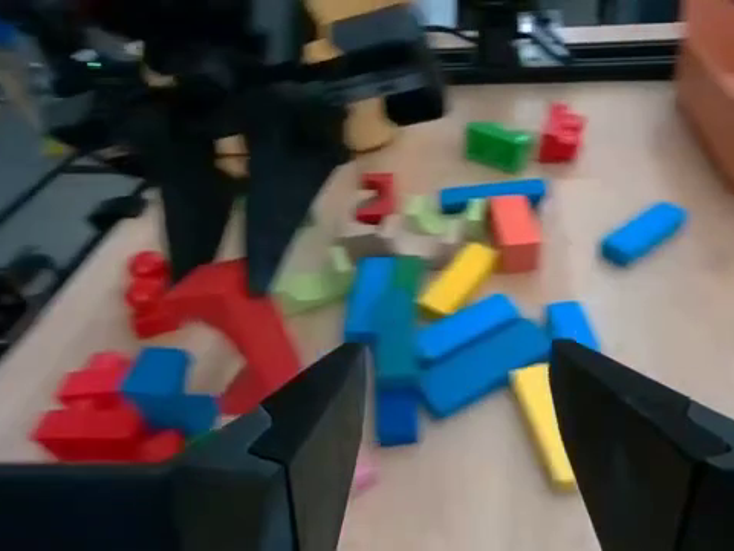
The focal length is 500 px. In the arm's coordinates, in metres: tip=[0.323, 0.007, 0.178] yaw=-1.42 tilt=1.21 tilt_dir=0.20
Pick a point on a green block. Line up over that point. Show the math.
Green block: pixel (499, 146)
Where the gripper would land: below the picture
Error right in the picture ~ 0.058 m
Error up in the picture ~ 0.366 m
Picture right, in the arm's axes = (cos(yaw), sin(yaw)) = (cos(-1.42), sin(-1.42)) = (0.150, -0.989)
Picture up, in the arm's axes = (-sin(yaw), cos(yaw)) = (0.989, 0.150)
Move = error right * picture right + error up * picture up = 0.058 * (0.150, -0.989) + 0.366 * (0.989, 0.150) = (0.371, -0.002) m
New position = tip + move = (0.323, 0.007) + (0.371, -0.002) = (0.694, 0.005) m
Length of the move = sqrt(0.371**2 + (-0.002)**2) = 0.371 m
Already lined up (within 0.02 m)? 0.371 >= 0.02, so no
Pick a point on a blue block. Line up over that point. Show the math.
Blue block: pixel (647, 230)
Where the gripper would land: below the picture
Error right in the picture ~ 0.156 m
Error up in the picture ~ 0.243 m
Picture right, in the arm's axes = (cos(yaw), sin(yaw)) = (cos(-1.42), sin(-1.42)) = (0.150, -0.989)
Picture up, in the arm's axes = (-sin(yaw), cos(yaw)) = (0.989, 0.150)
Move = error right * picture right + error up * picture up = 0.156 * (0.150, -0.989) + 0.243 * (0.989, 0.150) = (0.264, -0.118) m
New position = tip + move = (0.323, 0.007) + (0.264, -0.118) = (0.587, -0.111) m
Length of the move = sqrt(0.264**2 + (-0.118)**2) = 0.289 m
Already lined up (within 0.02 m)? 0.289 >= 0.02, so no
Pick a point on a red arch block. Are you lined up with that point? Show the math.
Red arch block: pixel (210, 299)
Where the gripper would land: below the picture
Error right in the picture ~ -0.089 m
Error up in the picture ~ 0.063 m
Picture right, in the arm's axes = (cos(yaw), sin(yaw)) = (cos(-1.42), sin(-1.42)) = (0.150, -0.989)
Picture up, in the arm's axes = (-sin(yaw), cos(yaw)) = (0.989, 0.150)
Move = error right * picture right + error up * picture up = -0.089 * (0.150, -0.989) + 0.063 * (0.989, 0.150) = (0.049, 0.097) m
New position = tip + move = (0.323, 0.007) + (0.049, 0.097) = (0.372, 0.104) m
Length of the move = sqrt(0.049**2 + 0.097**2) = 0.109 m
Lined up (within 0.02 m)? 0.109 >= 0.02, so no
